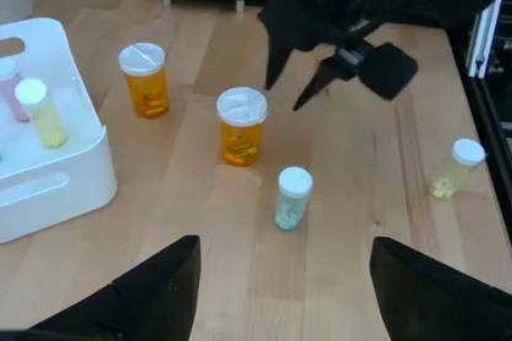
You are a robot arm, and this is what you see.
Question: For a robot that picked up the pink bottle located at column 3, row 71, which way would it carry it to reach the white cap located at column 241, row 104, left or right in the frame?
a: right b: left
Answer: a

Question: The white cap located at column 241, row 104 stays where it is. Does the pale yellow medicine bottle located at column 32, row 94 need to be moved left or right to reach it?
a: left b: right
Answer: b

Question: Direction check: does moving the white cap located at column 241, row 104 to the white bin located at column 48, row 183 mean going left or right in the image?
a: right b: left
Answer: b

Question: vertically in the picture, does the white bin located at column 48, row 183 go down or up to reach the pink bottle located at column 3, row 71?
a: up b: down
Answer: a

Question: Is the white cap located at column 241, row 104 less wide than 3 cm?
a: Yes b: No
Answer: b

